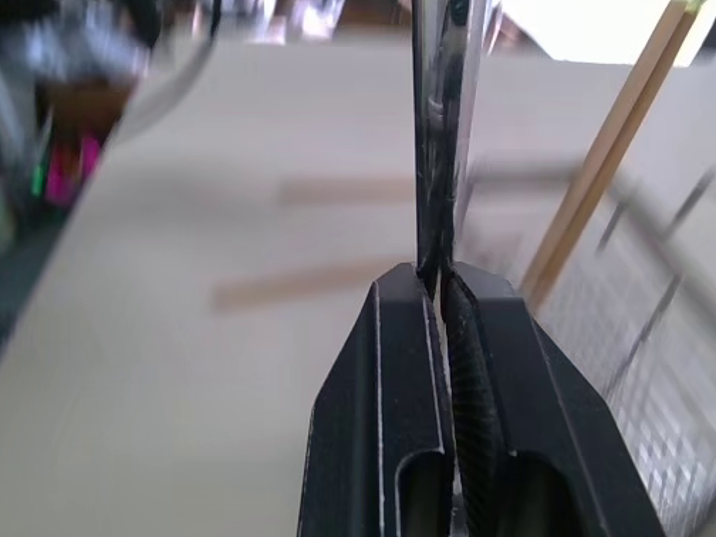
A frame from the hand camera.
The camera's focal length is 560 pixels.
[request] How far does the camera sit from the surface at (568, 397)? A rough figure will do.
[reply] Looks like 6 cm.
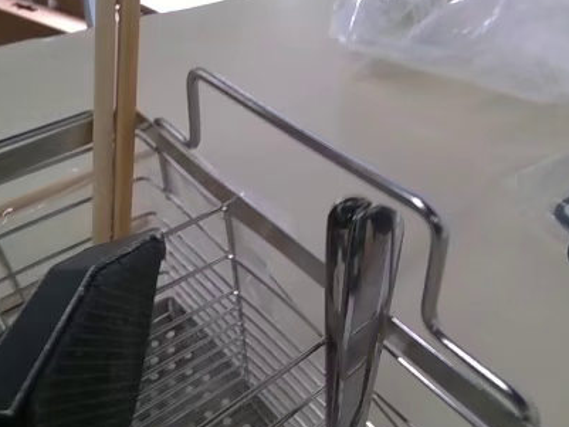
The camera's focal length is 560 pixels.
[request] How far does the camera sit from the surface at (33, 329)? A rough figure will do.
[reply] Looks like 6 cm.
